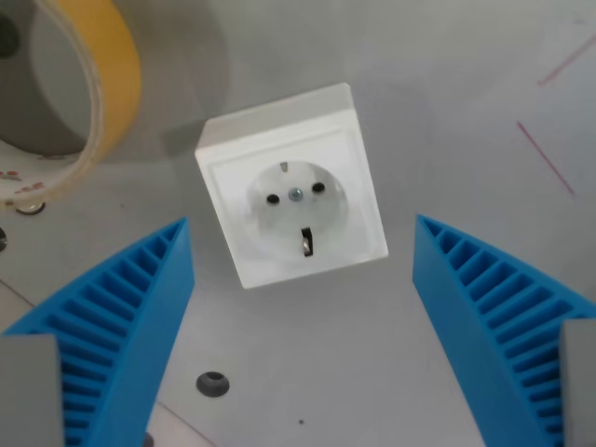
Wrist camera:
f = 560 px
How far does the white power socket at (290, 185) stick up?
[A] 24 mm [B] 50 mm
B
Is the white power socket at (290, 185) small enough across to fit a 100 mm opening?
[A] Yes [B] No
A
